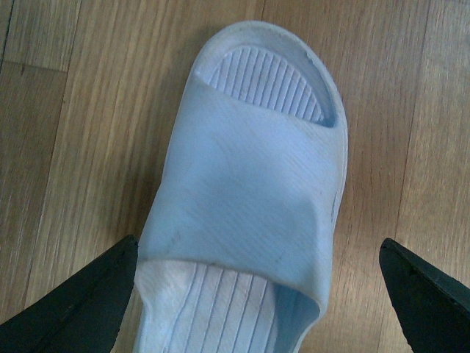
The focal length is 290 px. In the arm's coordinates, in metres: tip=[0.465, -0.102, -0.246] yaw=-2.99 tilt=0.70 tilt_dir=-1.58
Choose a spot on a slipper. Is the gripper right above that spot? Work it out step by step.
Slipper: pixel (213, 209)
Going straight down, the gripper lands at: (250, 243)
Error right in the picture ~ -0.014 m
Error up in the picture ~ 0.013 m
Picture right, in the arm's axes = (cos(yaw), sin(yaw)) = (cos(-2.99), sin(-2.99)) = (-0.989, -0.151)
Picture up, in the arm's axes = (-sin(yaw), cos(yaw)) = (0.151, -0.989)
Move = error right * picture right + error up * picture up = -0.014 * (-0.989, -0.151) + 0.013 * (0.151, -0.989) = (0.016, -0.011) m
New position = tip + move = (0.465, -0.102) + (0.016, -0.011) = (0.481, -0.113) m
Distance to move = sqrt(0.016**2 + (-0.011)**2) = 0.019 m
Lined up (within 0.02 m)? 0.019 < 0.02, so yes
